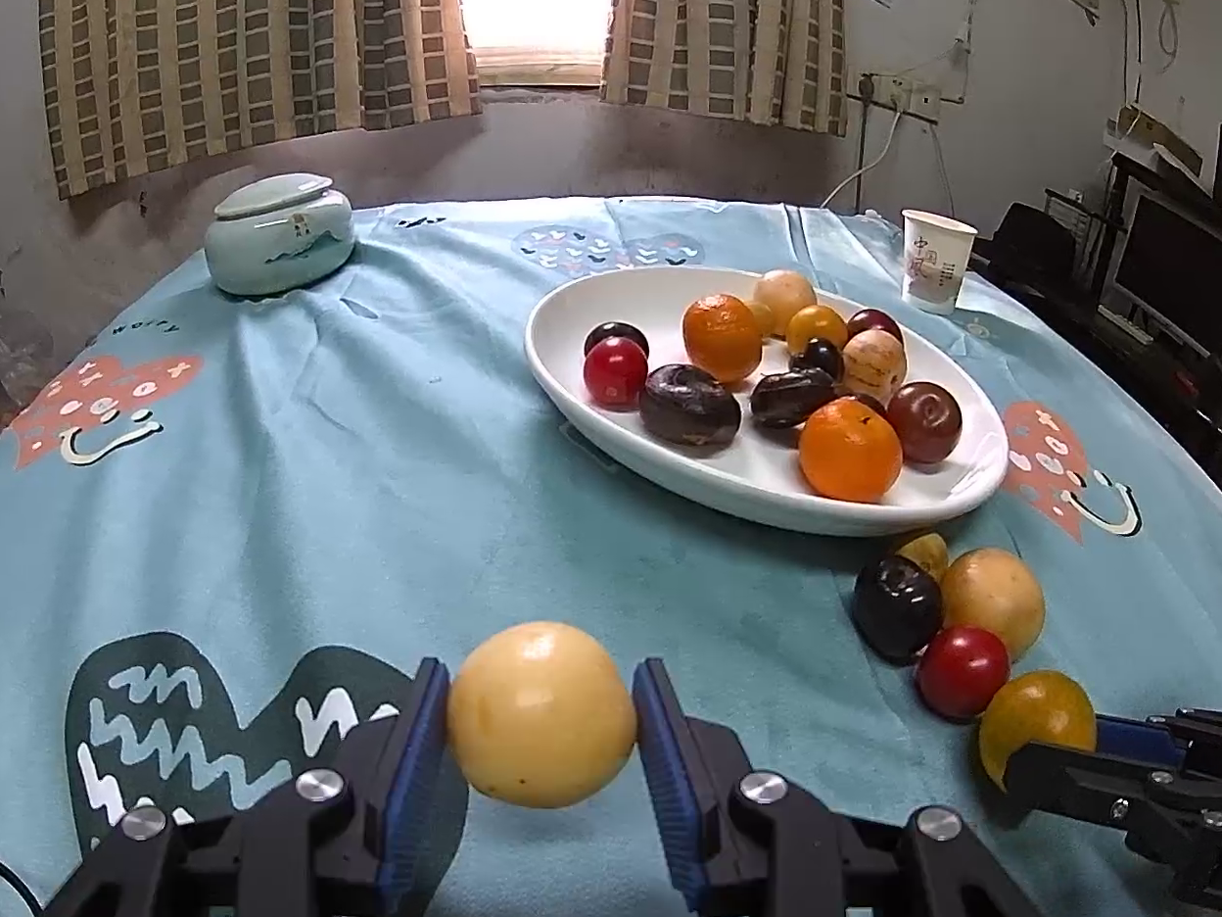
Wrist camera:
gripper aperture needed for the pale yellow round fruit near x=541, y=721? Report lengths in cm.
3 centimetres
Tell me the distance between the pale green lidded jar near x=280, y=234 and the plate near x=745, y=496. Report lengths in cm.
Roughly 41 centimetres.
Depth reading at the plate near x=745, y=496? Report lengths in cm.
Roughly 19 centimetres from the viewpoint.
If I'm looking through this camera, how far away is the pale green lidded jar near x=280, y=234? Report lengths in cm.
The depth is 41 centimetres.
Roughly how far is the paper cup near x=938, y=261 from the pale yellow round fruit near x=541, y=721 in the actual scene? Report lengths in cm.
Best guess: 52 centimetres.
